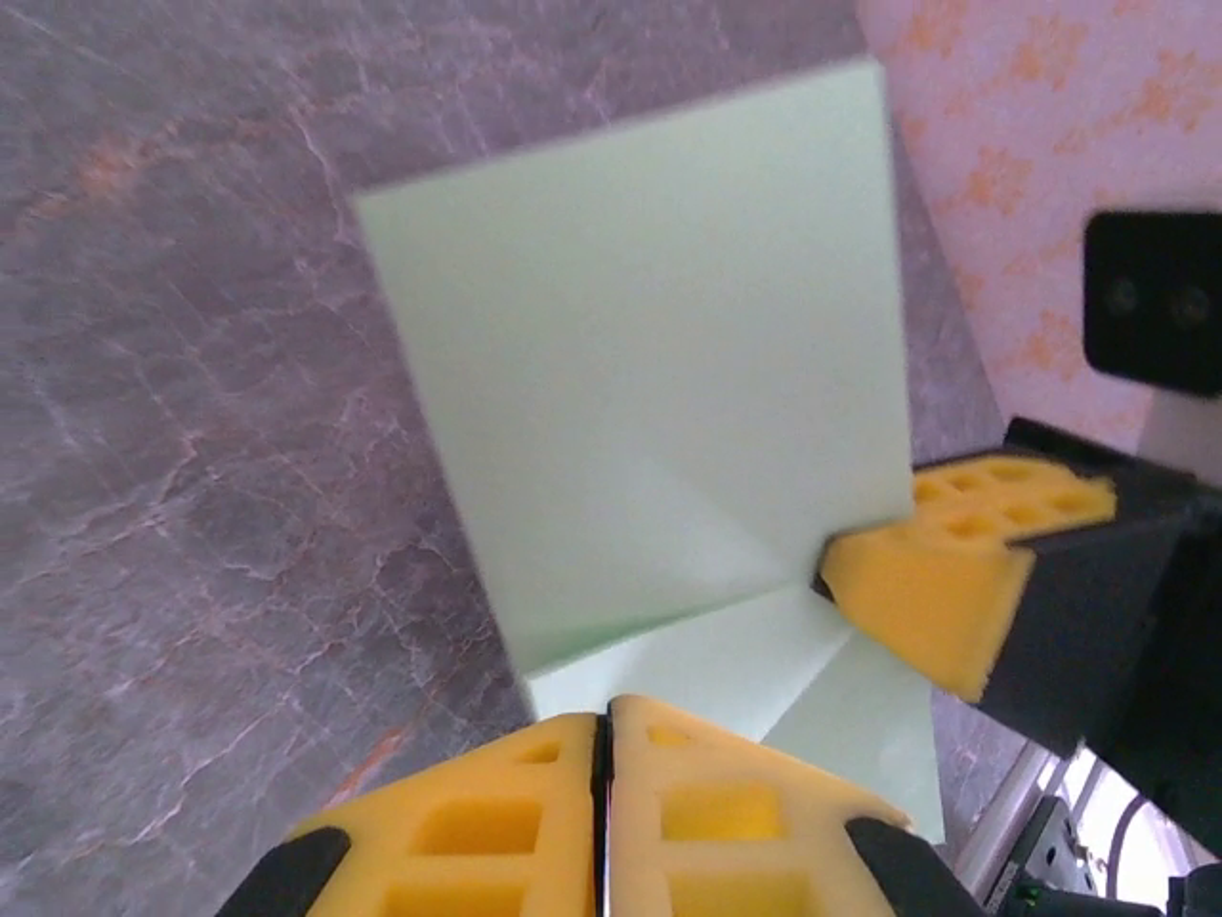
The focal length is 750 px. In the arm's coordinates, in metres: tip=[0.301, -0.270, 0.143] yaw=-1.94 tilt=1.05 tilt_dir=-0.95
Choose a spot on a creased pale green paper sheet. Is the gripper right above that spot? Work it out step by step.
Creased pale green paper sheet: pixel (646, 314)
Going straight down, the gripper lands at: (254, 740)
Error right in the picture ≈ 0.018 m
Error up in the picture ≈ 0.072 m
Picture right, in the arm's axes = (cos(yaw), sin(yaw)) = (cos(-1.94), sin(-1.94)) = (-0.361, -0.933)
Picture up, in the arm's axes = (-sin(yaw), cos(yaw)) = (0.933, -0.361)
Move = error right × picture right + error up × picture up = 0.018 × (-0.361, -0.933) + 0.072 × (0.933, -0.361) = (0.061, -0.043) m
New position = tip + move = (0.301, -0.270) + (0.061, -0.043) = (0.362, -0.313) m
Length of the move = √(0.061² + (-0.043)²) = 0.075 m
Lined up (within 0.02 m)? 0.075 ≥ 0.02, so no
